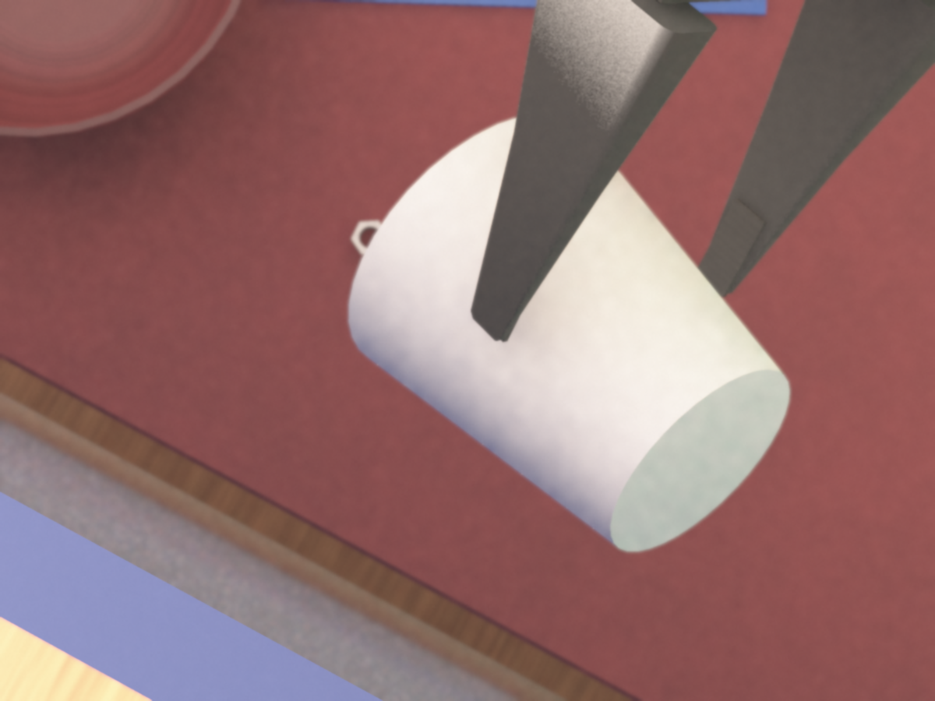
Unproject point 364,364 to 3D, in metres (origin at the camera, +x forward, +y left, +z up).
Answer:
(0.814, 0.041, -0.006)

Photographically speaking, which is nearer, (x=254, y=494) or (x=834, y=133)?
(x=834, y=133)

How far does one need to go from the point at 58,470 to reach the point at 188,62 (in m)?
0.199

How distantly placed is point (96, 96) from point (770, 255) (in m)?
0.274

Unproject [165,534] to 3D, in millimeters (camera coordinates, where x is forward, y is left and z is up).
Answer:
(582, 85, -52)

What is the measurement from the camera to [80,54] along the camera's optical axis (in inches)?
32.48

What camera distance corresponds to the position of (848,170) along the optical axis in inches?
32.44

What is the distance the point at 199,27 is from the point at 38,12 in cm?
7.3

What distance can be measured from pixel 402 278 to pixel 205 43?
0.875 feet

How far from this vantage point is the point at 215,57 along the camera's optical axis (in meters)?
0.830

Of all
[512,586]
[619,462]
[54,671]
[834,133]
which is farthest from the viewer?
[54,671]

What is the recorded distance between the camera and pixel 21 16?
0.828 m

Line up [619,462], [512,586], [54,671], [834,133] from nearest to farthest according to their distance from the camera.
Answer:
[619,462] < [834,133] < [512,586] < [54,671]

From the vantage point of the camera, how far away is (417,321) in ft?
1.812

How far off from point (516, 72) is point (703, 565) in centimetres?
21.1

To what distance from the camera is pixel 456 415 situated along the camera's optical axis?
56.2 cm

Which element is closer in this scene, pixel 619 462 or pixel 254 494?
pixel 619 462

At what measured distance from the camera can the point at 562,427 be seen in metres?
0.531

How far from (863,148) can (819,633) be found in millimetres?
194

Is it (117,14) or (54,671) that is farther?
(54,671)

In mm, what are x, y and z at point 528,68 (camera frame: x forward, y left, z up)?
(488, -15, 67)

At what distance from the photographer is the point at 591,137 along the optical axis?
478mm

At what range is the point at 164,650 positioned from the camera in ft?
1.237
